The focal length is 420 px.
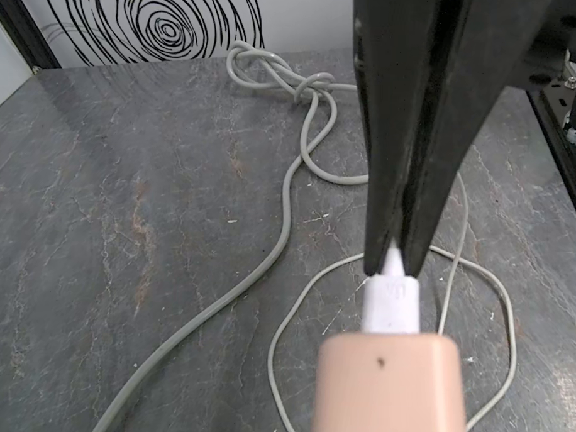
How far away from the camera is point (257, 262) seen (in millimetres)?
382

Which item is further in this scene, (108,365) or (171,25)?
(171,25)

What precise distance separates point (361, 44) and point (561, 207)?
1.062ft

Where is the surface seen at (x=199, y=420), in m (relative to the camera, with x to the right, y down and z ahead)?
(-0.055, 0.128, 0.295)

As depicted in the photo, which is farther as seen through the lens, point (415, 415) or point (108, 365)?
point (108, 365)

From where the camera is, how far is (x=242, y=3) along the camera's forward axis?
0.69 m

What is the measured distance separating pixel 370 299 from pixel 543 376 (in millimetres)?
222

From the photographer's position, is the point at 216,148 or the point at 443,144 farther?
the point at 216,148

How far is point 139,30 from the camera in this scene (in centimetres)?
76.1

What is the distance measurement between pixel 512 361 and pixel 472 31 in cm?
23.8

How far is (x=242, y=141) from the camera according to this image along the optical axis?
20.36 inches

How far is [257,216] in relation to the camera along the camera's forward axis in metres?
0.42

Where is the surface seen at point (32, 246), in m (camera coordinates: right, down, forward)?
(-0.230, 0.029, 0.465)

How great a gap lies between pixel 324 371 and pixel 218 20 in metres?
0.72

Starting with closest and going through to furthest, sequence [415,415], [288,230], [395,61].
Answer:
[415,415]
[395,61]
[288,230]

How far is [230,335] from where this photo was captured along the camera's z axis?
0.34 m

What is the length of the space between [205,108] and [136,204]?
168 mm

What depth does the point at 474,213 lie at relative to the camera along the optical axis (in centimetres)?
35.9

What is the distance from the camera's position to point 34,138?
2.025 ft

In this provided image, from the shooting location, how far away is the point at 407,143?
10.3cm

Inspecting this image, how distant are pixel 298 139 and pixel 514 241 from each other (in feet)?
0.87

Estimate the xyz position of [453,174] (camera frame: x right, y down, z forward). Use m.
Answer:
(0.042, -0.010, 0.102)

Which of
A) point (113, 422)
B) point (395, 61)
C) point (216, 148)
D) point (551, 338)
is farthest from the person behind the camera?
point (216, 148)
